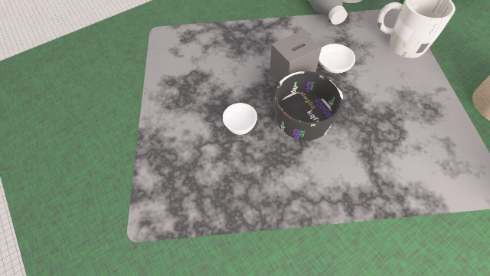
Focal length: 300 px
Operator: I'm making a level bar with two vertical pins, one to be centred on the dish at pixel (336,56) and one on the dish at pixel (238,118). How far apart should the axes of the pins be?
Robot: Approximately 0.21 meters.
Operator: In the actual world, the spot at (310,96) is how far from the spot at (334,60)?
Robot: Approximately 0.10 meters.
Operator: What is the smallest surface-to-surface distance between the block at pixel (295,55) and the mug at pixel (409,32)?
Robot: Approximately 0.15 meters.
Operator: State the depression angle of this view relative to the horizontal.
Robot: Approximately 59 degrees.
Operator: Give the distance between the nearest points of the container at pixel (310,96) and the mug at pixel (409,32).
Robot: Approximately 0.17 meters.
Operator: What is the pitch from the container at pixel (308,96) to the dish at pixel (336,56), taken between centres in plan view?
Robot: Approximately 0.13 meters.
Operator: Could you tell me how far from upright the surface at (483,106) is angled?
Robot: Approximately 0 degrees.
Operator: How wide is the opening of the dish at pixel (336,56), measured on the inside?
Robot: Approximately 0.06 meters.
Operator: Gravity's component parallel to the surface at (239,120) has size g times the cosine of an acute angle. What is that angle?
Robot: Approximately 90 degrees.
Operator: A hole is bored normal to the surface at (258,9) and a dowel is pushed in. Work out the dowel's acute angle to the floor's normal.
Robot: Approximately 0 degrees.
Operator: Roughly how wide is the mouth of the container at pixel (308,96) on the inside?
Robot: Approximately 0.09 meters.
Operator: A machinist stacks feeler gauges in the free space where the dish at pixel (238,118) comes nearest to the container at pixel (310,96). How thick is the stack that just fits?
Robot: Approximately 0.03 meters.
